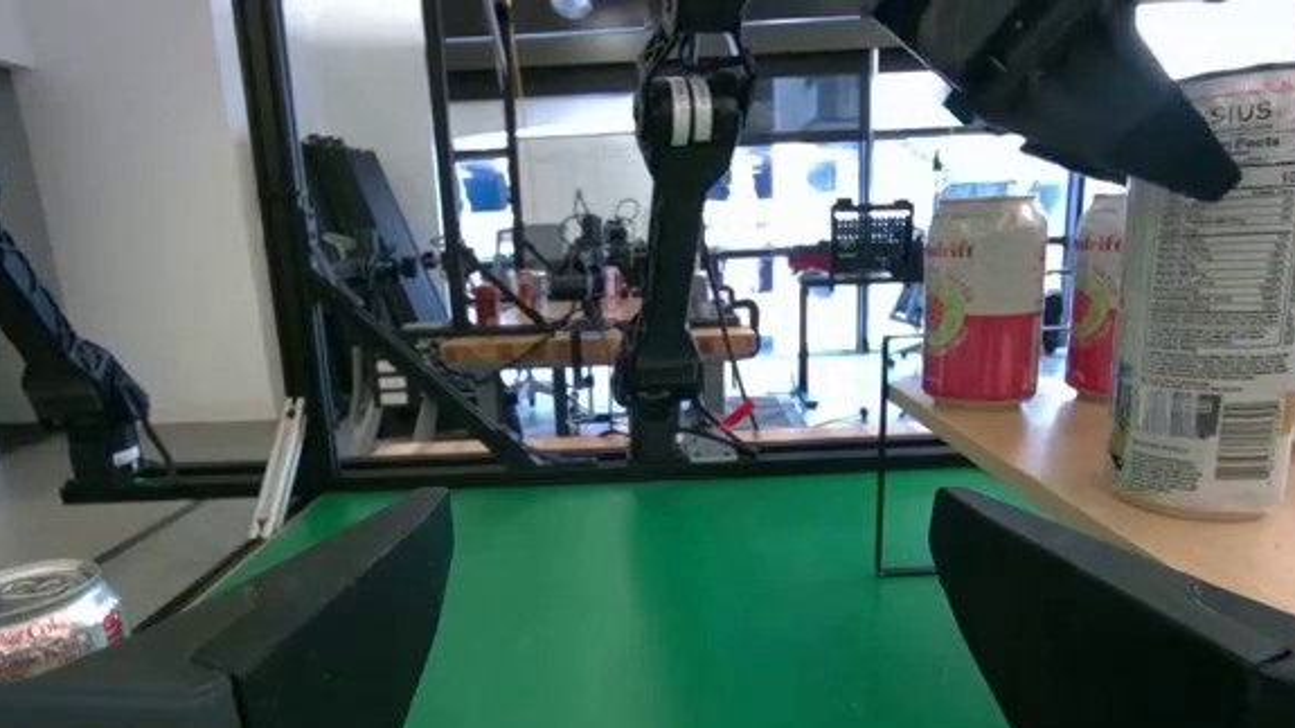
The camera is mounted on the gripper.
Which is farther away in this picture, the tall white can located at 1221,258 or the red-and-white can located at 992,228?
red-and-white can
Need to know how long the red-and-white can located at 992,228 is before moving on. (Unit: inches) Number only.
4.7
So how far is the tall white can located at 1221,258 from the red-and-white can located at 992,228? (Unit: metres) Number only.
0.176
